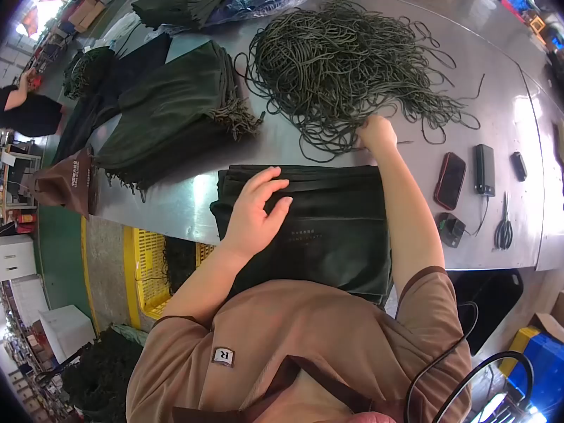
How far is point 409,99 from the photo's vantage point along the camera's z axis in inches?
17.90

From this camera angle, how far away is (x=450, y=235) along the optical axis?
16.82 inches

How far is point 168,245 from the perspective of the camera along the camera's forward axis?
114.8 cm

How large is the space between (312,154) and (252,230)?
27.3 centimetres

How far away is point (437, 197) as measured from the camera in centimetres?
45.5

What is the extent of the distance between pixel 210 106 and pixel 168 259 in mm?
1092

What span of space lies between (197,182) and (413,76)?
0.685m

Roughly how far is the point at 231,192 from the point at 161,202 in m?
0.278

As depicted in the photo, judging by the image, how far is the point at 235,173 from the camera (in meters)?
0.414

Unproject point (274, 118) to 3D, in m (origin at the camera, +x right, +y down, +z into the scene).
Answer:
(-0.021, -0.234, 0.509)

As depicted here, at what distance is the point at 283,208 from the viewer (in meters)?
0.339

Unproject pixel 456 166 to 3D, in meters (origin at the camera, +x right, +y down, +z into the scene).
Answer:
(0.476, -0.124, 0.439)

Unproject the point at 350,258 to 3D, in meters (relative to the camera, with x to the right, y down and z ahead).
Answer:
(0.149, 0.104, 0.450)

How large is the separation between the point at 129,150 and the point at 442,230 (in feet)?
2.549

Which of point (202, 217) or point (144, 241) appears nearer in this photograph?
point (202, 217)

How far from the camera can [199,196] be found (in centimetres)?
54.6

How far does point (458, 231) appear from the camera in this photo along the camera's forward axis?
0.419 meters

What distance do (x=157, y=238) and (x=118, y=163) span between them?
2.677ft

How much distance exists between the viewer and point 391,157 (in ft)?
1.156
